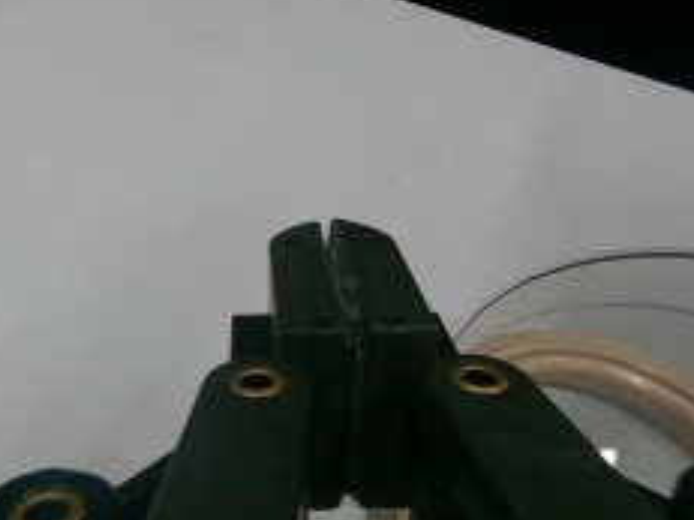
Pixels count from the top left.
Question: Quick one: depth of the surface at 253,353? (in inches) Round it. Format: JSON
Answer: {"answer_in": 4}

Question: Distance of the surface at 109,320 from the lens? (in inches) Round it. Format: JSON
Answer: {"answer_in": 9}

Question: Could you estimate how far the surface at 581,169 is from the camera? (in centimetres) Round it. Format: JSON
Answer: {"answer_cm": 36}

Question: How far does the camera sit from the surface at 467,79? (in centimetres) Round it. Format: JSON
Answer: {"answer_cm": 40}

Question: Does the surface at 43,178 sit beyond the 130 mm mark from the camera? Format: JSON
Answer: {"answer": true}

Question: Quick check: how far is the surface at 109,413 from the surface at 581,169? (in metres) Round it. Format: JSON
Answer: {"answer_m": 0.27}

